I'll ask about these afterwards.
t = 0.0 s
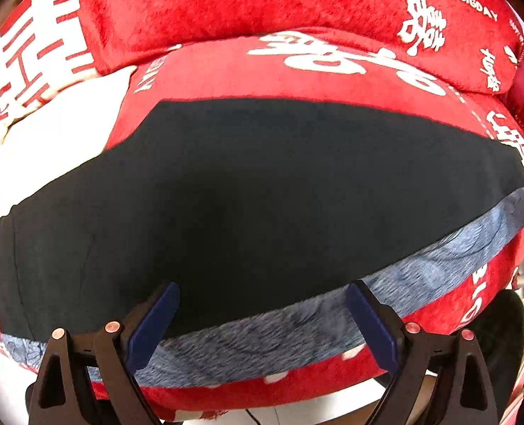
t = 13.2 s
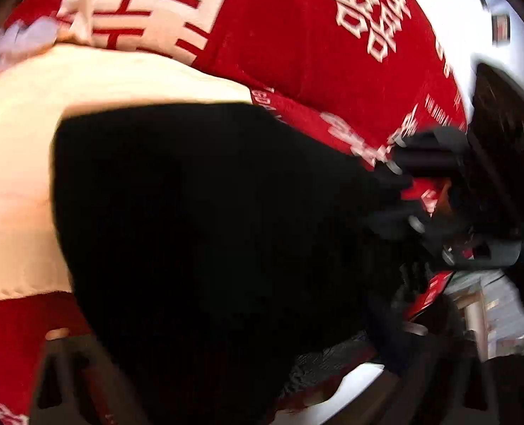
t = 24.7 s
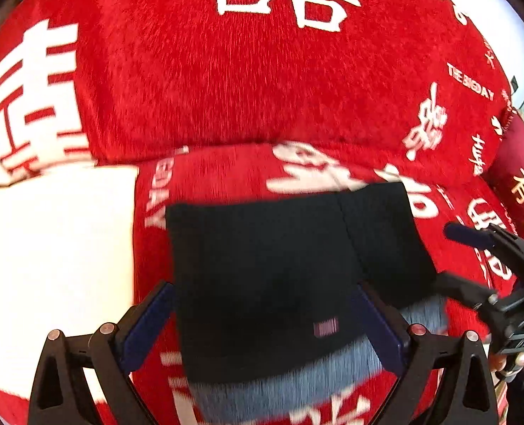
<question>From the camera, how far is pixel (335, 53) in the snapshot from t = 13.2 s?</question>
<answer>It's about 36.9 centimetres away.</answer>
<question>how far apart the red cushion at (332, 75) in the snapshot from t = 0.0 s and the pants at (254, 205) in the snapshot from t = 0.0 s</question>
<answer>Roughly 20.7 centimetres.</answer>
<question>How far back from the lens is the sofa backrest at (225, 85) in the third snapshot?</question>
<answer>About 26.2 centimetres.</answer>
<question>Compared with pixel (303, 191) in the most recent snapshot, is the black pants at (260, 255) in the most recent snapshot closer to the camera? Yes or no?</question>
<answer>Yes.</answer>
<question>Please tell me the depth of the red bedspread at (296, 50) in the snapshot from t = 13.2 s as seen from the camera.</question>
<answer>Roughly 35.3 centimetres.</answer>
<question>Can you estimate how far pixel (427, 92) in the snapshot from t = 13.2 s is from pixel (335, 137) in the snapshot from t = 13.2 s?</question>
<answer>Around 54.7 centimetres.</answer>
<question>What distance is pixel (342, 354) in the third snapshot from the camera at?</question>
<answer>It's roughly 13.5 centimetres from the lens.</answer>
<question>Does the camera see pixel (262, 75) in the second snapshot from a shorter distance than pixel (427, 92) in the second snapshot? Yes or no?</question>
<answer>Yes.</answer>
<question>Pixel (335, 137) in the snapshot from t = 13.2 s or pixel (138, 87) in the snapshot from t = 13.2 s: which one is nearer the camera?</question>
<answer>That would be pixel (138, 87) in the snapshot from t = 13.2 s.</answer>
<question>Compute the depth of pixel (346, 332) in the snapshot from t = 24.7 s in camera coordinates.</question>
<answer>Around 14.9 centimetres.</answer>
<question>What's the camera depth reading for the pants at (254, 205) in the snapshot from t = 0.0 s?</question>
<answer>14.0 centimetres or so.</answer>
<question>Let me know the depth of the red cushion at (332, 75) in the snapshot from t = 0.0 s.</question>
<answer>Depth: 22.2 centimetres.</answer>
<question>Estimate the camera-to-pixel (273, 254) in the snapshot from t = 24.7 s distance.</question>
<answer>The camera is 18.4 centimetres from pixel (273, 254) in the snapshot from t = 24.7 s.</answer>
